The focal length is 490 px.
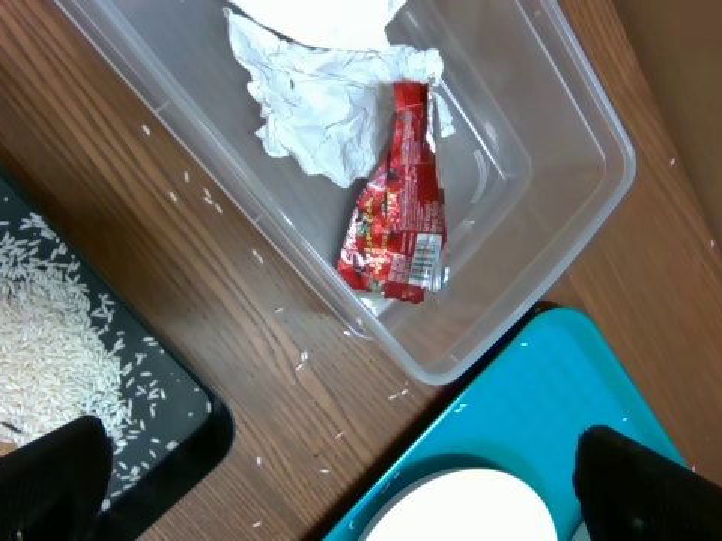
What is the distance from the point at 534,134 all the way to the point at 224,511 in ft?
1.070

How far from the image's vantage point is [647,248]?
442mm

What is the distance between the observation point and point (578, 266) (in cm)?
41.2

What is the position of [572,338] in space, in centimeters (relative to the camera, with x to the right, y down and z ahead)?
(17.4, 5.7, 40.8)

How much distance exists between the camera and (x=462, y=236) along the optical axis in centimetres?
36.2

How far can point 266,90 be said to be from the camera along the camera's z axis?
287 millimetres

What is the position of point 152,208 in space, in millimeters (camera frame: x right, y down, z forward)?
(-123, -37, 283)

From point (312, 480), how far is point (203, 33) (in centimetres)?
29.3

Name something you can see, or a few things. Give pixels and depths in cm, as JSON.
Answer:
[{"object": "black tray", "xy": [187, 414], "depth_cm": 29.7}, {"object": "tub", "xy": [569, 196], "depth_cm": 30.7}, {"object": "wrapper", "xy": [399, 203], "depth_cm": 31.1}]

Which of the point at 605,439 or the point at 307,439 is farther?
the point at 307,439

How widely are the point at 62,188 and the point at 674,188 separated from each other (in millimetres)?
487

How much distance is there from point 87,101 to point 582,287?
0.386m

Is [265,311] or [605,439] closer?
[605,439]

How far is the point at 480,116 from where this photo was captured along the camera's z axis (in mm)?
358

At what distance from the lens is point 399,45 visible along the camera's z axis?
31.1 cm

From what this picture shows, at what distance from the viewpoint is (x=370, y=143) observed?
31.1 centimetres

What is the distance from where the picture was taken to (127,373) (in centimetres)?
28.1

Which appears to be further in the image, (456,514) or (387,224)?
(456,514)
